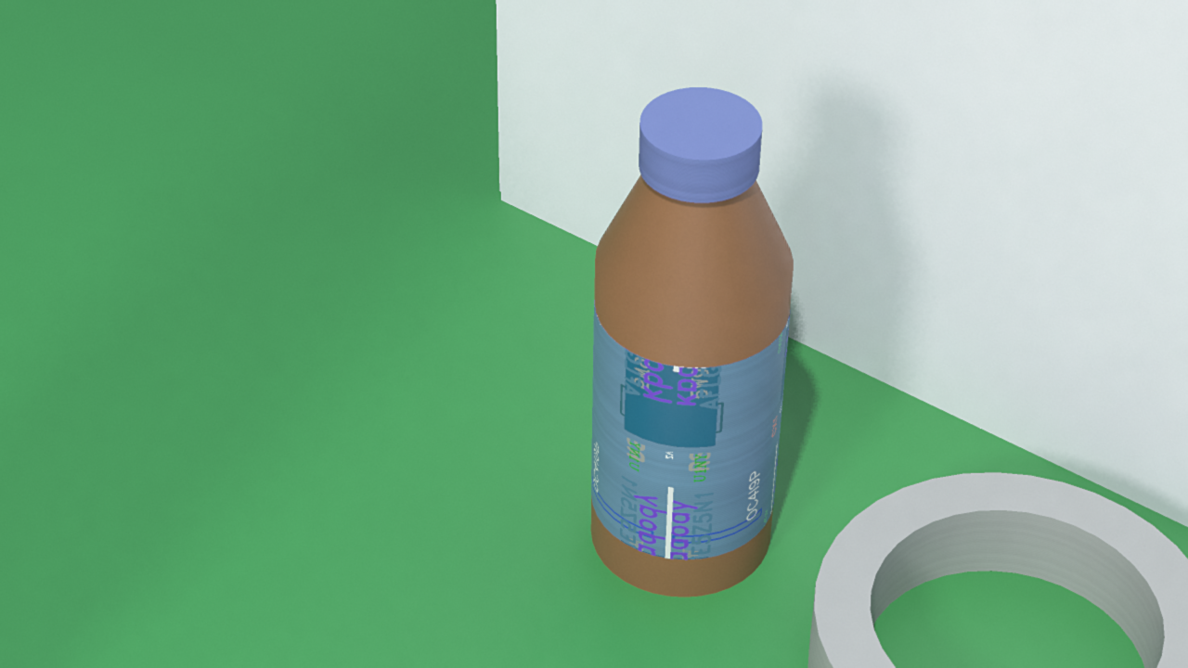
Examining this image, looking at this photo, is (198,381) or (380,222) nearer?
(198,381)

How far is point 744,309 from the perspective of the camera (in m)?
0.601

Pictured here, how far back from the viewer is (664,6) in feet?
2.306

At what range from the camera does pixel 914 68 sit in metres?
0.657

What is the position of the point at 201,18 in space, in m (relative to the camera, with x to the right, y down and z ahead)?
(-0.142, -0.114, 0.875)

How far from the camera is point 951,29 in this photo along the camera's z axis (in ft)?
2.107

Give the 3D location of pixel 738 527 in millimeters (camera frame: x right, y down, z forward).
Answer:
(39, 52, 653)

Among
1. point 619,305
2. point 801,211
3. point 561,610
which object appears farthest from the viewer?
point 801,211

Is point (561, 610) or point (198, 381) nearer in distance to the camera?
point (561, 610)

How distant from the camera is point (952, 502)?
66.0cm

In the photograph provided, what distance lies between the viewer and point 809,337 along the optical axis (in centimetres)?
74.1

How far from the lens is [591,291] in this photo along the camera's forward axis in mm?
762

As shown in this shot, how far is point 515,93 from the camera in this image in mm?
763

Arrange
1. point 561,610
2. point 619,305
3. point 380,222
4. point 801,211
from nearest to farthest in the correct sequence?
1. point 619,305
2. point 561,610
3. point 801,211
4. point 380,222

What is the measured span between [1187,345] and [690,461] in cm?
13.9

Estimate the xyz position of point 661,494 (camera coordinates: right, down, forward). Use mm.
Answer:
(18, 43, 640)

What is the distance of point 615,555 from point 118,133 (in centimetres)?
26.3

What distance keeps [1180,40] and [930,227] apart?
0.108m

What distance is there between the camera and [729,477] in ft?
2.092

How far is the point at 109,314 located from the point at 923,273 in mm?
251

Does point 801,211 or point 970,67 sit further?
point 801,211

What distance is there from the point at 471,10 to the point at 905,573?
1.029 ft

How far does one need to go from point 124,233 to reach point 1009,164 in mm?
293
